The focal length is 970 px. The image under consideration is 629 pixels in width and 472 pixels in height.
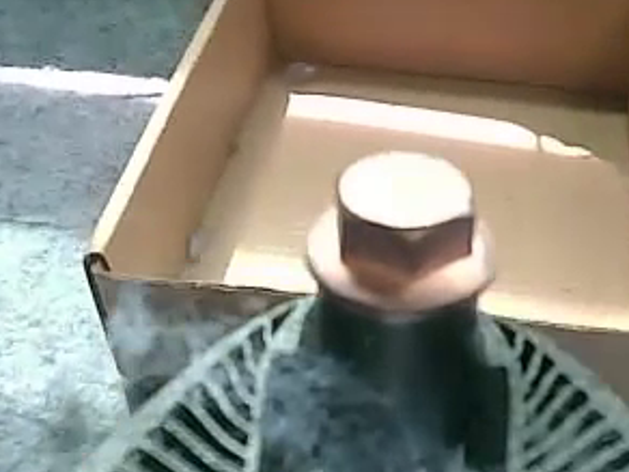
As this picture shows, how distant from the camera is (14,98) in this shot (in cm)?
37.7

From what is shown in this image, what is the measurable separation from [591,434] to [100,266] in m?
0.176

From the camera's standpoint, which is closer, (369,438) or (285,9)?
(369,438)

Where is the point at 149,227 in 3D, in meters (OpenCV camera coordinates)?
(-0.045, -0.003, 0.279)

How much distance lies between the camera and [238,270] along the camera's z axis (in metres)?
0.311

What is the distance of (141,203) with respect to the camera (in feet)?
0.887

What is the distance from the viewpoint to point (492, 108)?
0.357m

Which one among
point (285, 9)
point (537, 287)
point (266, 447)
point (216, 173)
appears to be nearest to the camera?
point (266, 447)

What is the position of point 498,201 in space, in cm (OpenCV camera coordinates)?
(6.2, -1.1, 32.6)

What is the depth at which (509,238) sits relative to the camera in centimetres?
31.4

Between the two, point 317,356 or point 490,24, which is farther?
point 490,24

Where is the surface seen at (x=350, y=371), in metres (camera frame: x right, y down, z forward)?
(0.004, 0.015, 0.108)

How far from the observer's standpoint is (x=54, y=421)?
282 mm

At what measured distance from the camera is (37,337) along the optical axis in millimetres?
302

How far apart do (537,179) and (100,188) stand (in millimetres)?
149

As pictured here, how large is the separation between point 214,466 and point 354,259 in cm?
2.4

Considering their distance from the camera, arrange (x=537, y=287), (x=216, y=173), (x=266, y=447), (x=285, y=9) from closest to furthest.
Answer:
(x=266, y=447), (x=537, y=287), (x=216, y=173), (x=285, y=9)

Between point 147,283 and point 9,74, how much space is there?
0.175 m

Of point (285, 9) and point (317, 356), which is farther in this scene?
point (285, 9)

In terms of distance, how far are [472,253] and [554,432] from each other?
0.79 inches

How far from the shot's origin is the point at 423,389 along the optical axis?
0.108 m

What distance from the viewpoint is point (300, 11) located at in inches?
14.31

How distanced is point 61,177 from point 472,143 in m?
0.142
